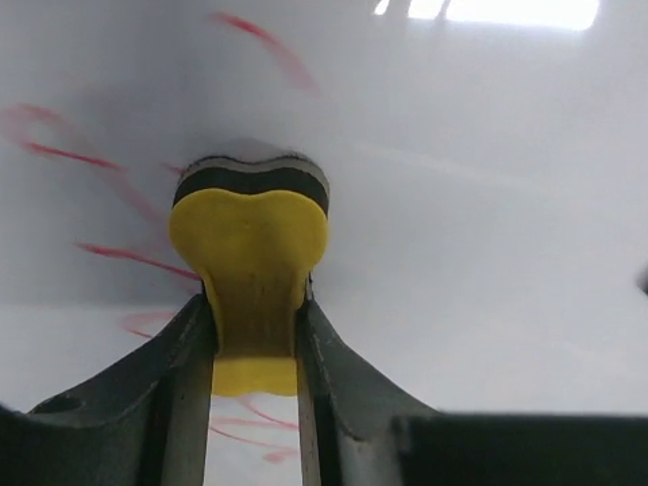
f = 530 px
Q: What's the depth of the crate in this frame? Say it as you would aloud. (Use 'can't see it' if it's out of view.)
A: can't see it
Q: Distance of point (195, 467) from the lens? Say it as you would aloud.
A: One hundred three millimetres
